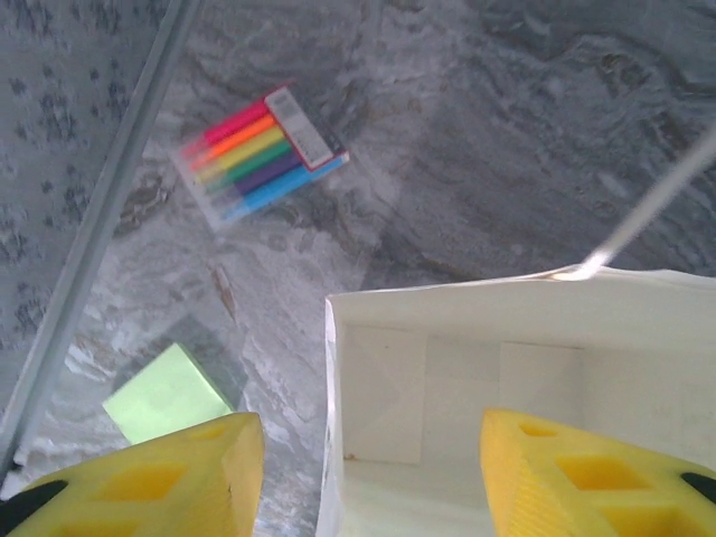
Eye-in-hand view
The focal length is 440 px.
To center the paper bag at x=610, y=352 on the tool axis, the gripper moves 19.0 cm right and 13.5 cm down.
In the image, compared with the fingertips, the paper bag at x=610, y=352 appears higher.
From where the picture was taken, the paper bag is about 34.2 cm away.
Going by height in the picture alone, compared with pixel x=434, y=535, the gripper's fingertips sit higher.
